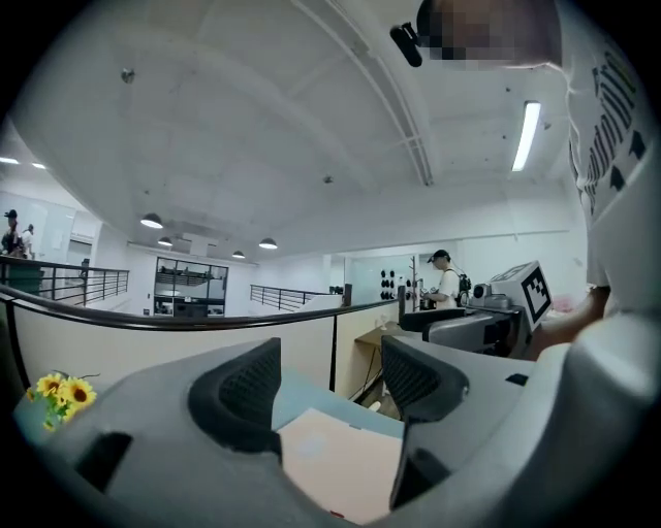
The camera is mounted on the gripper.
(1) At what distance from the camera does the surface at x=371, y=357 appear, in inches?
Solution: 61.3 inches
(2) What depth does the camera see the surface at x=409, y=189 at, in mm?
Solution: 3025 millimeters
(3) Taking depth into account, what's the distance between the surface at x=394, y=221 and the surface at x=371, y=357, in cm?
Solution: 274.6 centimeters
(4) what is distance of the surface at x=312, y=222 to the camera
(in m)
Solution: 4.846 meters
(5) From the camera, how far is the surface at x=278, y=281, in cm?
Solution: 638.4 centimeters
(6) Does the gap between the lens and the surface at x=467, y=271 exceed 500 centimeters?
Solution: No
